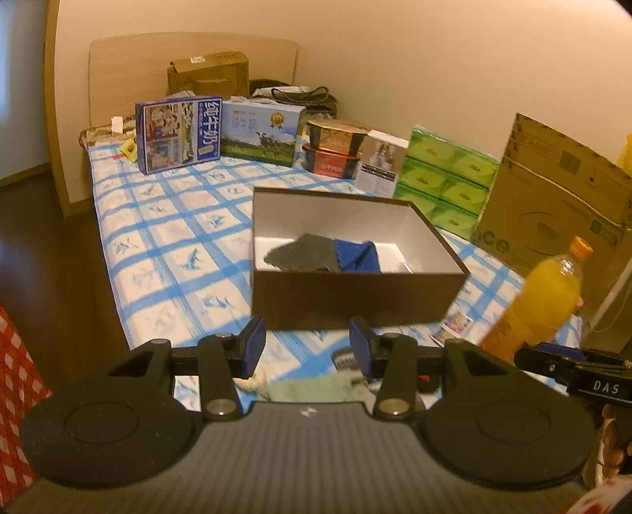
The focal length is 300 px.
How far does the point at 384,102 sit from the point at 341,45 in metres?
0.486

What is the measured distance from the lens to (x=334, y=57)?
1.523 m

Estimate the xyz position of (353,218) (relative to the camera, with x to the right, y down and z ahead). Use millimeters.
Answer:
(94, -68, 615)

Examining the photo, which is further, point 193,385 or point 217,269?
point 217,269

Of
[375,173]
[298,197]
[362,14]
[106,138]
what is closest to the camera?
[298,197]

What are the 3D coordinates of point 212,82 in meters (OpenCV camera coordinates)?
(-0.476, -0.829, 1.232)

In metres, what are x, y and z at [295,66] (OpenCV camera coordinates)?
(-0.094, -1.277, 1.767)

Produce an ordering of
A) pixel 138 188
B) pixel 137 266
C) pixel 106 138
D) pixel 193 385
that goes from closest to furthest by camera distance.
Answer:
pixel 193 385, pixel 137 266, pixel 138 188, pixel 106 138

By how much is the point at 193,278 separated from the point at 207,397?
455 mm

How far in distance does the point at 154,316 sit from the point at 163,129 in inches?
24.43

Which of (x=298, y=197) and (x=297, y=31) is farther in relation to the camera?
(x=297, y=31)

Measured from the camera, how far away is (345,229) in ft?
2.062

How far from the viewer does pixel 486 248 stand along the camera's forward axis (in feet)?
2.394

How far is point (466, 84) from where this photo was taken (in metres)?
1.039

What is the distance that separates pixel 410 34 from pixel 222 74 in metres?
0.989

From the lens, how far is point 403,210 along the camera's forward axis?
621mm

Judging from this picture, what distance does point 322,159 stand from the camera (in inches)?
37.32

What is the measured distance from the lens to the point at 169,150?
0.808m

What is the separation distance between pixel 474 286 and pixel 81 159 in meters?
1.854

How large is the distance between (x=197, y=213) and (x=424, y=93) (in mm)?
1212

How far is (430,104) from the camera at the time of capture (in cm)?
121.9

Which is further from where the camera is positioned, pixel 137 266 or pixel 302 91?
pixel 302 91

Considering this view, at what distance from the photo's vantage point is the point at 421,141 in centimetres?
73.3
